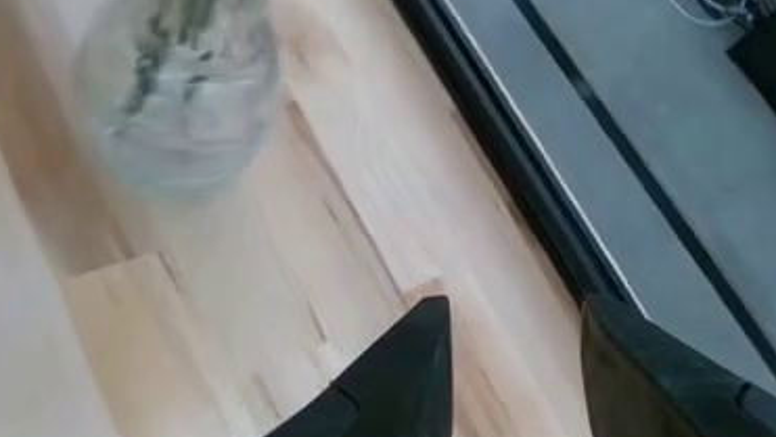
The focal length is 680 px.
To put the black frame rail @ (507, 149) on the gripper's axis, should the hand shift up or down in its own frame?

down

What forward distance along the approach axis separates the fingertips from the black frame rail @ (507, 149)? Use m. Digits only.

0.278

